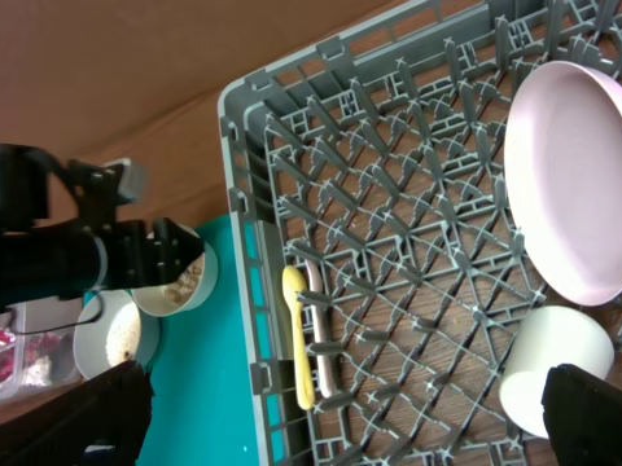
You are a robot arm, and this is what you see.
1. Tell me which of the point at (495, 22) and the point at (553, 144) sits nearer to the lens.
point at (553, 144)
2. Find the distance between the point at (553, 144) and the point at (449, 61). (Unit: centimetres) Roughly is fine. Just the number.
17
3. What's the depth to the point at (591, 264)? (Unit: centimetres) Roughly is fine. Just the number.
31
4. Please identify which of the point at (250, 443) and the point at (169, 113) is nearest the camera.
point at (250, 443)
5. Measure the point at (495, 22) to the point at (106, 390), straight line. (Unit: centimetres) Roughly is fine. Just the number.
52
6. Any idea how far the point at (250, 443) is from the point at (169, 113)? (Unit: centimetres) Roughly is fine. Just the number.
51
